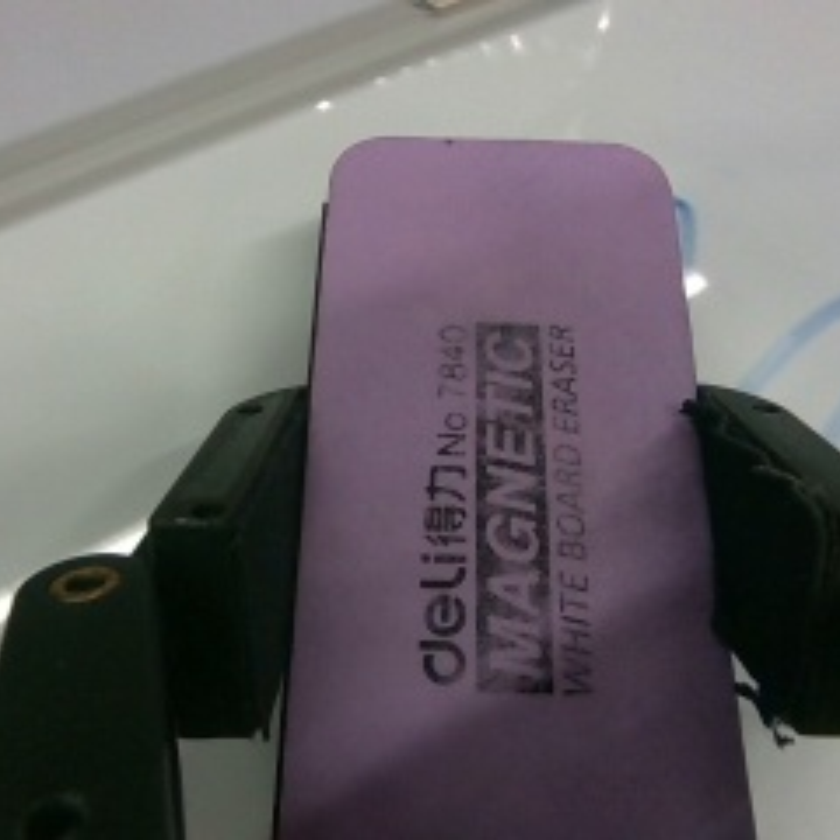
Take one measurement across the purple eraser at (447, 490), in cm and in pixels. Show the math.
Real size ≈ 4.4 cm
Edges: (306, 490), (701, 490)
Size in the image = 701 - 306 = 395 px
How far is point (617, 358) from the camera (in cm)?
9.1
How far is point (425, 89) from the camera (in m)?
0.154
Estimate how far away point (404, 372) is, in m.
0.090
